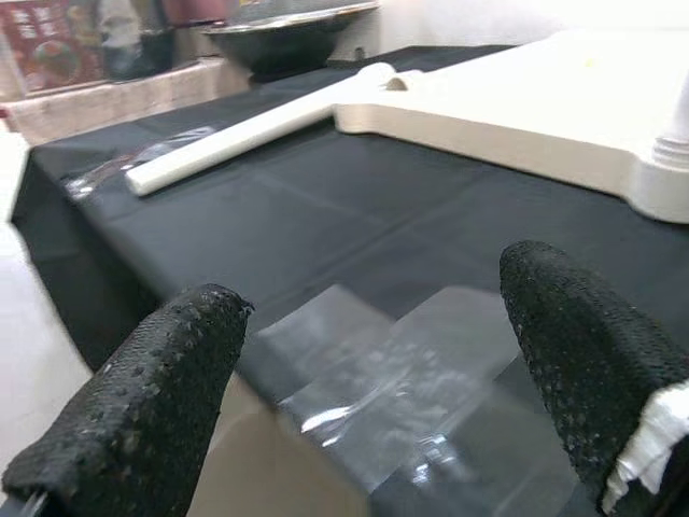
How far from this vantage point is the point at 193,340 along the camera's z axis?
0.075 meters

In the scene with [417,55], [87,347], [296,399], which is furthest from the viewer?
[417,55]

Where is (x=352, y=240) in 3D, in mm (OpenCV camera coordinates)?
(3, -10, 319)

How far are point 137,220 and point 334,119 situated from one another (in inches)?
11.66

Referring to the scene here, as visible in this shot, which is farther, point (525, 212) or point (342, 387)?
point (525, 212)

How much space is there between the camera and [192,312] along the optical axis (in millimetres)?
79

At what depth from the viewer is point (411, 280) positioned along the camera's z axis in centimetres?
27.2

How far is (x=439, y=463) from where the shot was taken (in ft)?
0.560

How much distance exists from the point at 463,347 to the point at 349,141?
13.27 inches

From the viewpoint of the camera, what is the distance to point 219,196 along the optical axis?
408mm

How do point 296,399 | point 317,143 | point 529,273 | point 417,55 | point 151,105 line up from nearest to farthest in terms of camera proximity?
1. point 529,273
2. point 296,399
3. point 317,143
4. point 417,55
5. point 151,105

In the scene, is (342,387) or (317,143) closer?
(342,387)

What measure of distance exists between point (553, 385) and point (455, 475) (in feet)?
0.344

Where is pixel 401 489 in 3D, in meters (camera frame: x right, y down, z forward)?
(0.020, 0.089, 0.165)

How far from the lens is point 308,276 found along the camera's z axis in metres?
0.288

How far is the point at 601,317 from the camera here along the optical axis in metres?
0.069

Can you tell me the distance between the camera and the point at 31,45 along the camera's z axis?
94.0cm

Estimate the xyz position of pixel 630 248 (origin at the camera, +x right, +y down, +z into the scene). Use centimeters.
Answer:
(17.7, -0.3, 27.6)

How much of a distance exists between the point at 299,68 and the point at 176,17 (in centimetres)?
36.2

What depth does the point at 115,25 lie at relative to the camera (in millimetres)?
1015

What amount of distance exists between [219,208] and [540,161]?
0.284 metres

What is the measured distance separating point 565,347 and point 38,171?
68.0 centimetres

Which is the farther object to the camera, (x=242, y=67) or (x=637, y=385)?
(x=242, y=67)
